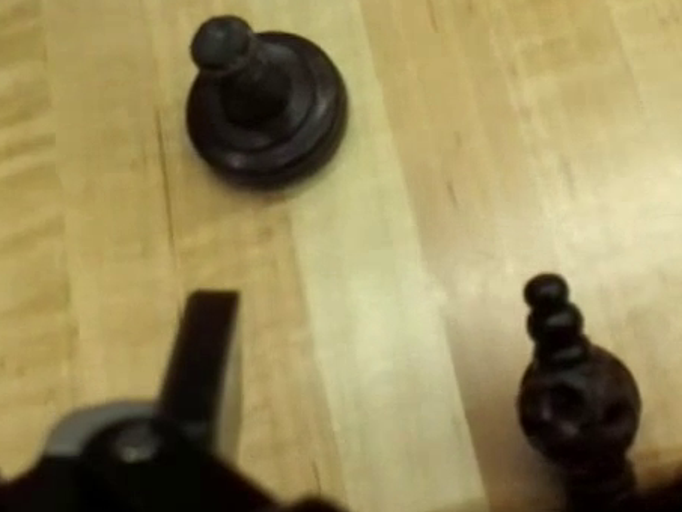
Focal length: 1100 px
**Question:** What distance separates the surface at (434,490) from the camera? Tell me briefly.
**Answer:** Looking through the camera, the surface at (434,490) is about 21.9 cm away.

**Question:** What distance separates the surface at (622,341) from the camera? Tell me briefly.
**Answer:** Looking through the camera, the surface at (622,341) is about 21.8 cm away.

**Question:** What distance separates the surface at (664,77) from the camera? Tell me briefly.
**Answer:** Looking through the camera, the surface at (664,77) is about 23.2 cm away.

**Question:** What distance separates the surface at (74,151) from the camera? Tell me briefly.
**Answer:** Looking through the camera, the surface at (74,151) is about 26.3 cm away.

**Question:** What distance separates the surface at (589,234) from the camera? Tell me briefly.
**Answer:** Looking through the camera, the surface at (589,234) is about 22.6 cm away.

**Question:** What distance separates the surface at (449,392) from the camera? Tell me briefly.
**Answer:** Looking through the camera, the surface at (449,392) is about 22.4 cm away.

**Question:** What's the length of the vector from the surface at (74,151) to the surface at (449,392)? Tell me briefly.
**Answer:** The distance of the surface at (74,151) from the surface at (449,392) is about 10.8 cm.

